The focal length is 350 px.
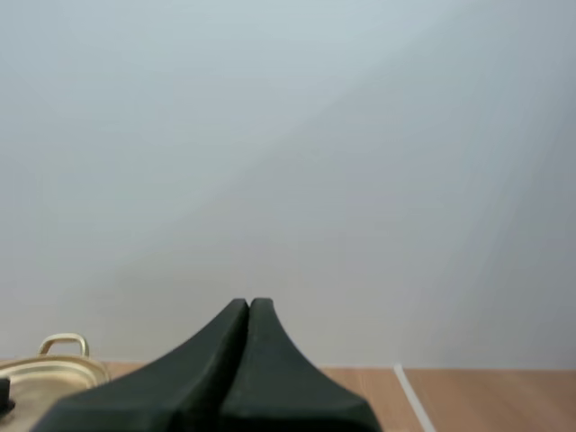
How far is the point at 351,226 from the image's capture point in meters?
0.46

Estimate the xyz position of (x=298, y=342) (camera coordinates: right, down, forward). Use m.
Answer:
(0.011, 0.173, 0.491)

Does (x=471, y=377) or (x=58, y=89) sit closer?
(x=58, y=89)

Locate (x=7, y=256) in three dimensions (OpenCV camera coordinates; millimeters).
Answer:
(-384, 50, 470)

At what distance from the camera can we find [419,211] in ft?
1.48

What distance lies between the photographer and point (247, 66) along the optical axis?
416 millimetres

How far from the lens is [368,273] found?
0.47m

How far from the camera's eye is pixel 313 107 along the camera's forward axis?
16.72 inches

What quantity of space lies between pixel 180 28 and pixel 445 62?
0.32m

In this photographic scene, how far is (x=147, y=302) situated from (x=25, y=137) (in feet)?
0.86

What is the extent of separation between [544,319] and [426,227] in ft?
0.72

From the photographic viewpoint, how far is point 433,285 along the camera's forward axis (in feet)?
1.55

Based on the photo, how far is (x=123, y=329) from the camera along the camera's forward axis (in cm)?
49.0

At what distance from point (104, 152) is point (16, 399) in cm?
27.8

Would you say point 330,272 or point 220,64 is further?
point 330,272

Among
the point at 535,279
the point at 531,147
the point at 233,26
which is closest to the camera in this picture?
the point at 233,26

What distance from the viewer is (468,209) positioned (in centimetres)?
45.0

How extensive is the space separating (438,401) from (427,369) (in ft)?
0.22

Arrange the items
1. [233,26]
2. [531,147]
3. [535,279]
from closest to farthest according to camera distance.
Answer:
1. [233,26]
2. [531,147]
3. [535,279]

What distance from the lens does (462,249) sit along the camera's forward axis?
18.16 inches

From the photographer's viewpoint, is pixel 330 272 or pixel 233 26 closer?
pixel 233 26

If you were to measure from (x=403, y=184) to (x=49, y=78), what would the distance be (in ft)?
1.50

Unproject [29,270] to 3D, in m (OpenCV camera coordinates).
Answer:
(-0.358, 0.070, 0.474)
